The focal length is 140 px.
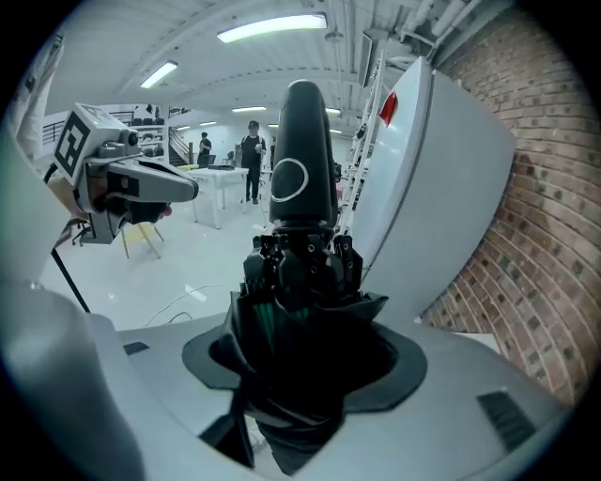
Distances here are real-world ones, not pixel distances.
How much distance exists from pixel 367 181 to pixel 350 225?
353 millimetres

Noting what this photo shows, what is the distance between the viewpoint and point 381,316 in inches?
28.23

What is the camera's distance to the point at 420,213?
0.42 meters

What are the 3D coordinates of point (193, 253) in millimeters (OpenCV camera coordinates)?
(-1185, 162, 1312)

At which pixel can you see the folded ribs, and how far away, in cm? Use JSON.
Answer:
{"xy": [299, 267], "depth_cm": 8.5}

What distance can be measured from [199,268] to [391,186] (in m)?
1.56

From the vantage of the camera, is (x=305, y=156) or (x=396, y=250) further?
(x=396, y=250)

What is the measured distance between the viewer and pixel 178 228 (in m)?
1.61

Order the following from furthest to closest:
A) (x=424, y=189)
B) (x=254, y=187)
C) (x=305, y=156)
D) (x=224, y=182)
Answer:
(x=254, y=187) → (x=224, y=182) → (x=424, y=189) → (x=305, y=156)

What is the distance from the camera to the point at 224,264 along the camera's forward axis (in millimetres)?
1287

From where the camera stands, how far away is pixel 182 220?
5.938 ft

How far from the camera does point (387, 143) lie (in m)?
0.49

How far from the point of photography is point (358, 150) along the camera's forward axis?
1.52m

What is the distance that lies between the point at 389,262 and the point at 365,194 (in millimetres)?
402

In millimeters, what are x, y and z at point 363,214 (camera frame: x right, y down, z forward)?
(322, -125, 701)

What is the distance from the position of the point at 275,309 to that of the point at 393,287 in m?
0.73

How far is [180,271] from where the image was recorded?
1073mm

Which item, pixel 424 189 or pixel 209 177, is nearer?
pixel 424 189
